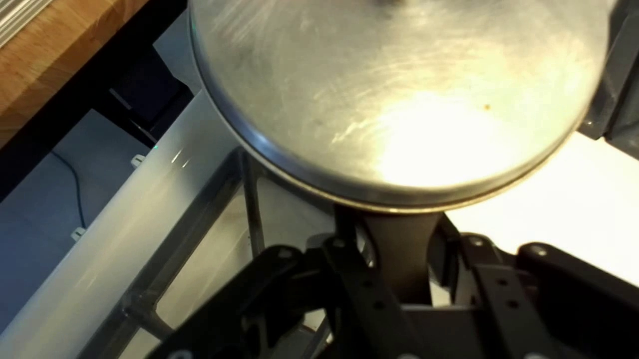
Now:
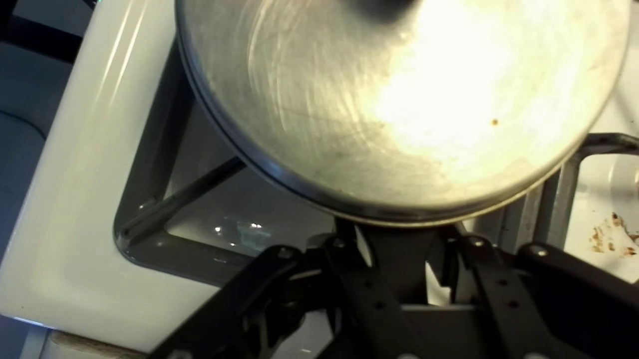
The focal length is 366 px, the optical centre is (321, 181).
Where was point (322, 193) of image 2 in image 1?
moved
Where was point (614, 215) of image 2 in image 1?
out of view
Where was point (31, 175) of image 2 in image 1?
[52, 214]
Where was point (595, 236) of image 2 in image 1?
out of view
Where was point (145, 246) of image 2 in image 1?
out of view
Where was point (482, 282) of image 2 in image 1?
on the gripper
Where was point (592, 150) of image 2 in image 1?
out of view
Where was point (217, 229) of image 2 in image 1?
out of view
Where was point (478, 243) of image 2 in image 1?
on the gripper
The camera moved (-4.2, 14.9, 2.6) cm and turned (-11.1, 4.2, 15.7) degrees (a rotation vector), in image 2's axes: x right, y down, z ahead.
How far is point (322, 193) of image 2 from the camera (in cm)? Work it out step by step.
In image 1: it moved, so can't triangulate
Depth by eye ≈ 11.5 cm
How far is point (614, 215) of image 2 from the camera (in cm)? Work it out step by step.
In image 1: out of view, so can't triangulate
Depth by eye ≈ 25.2 cm
